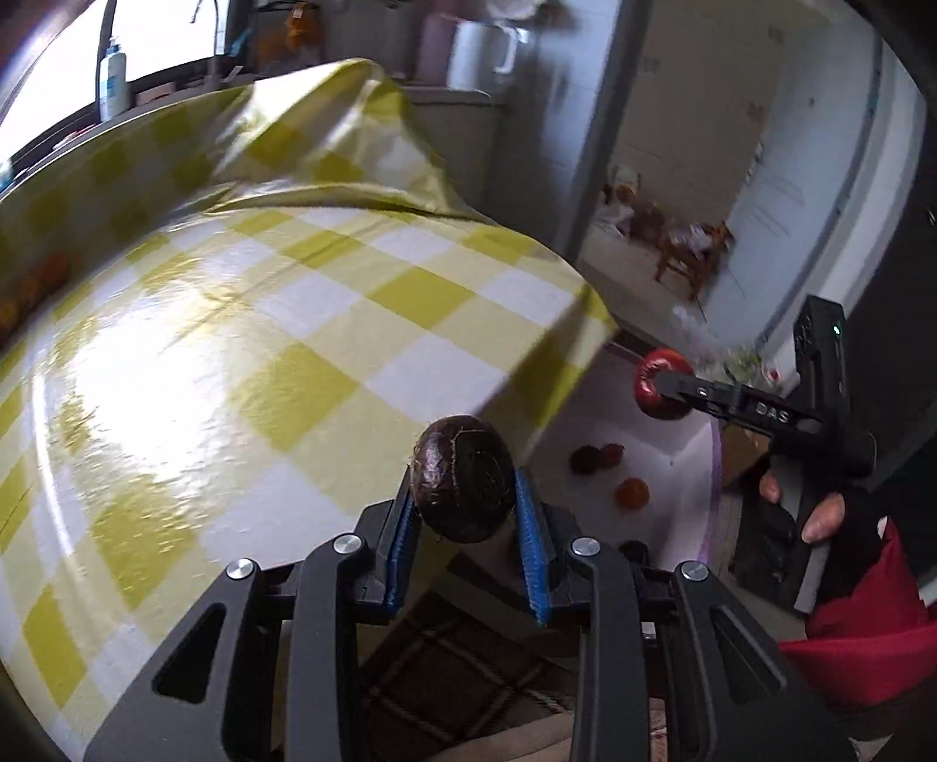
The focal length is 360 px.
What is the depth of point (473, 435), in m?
0.112
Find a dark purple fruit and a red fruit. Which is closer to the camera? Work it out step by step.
Dark purple fruit: pixel (463, 466), depth ≈ 10.2 cm
Red fruit: pixel (655, 405), depth ≈ 27.6 cm
Comparison: 10.2 < 27.6
Answer: dark purple fruit
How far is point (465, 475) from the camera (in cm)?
10.1
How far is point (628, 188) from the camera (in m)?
2.244
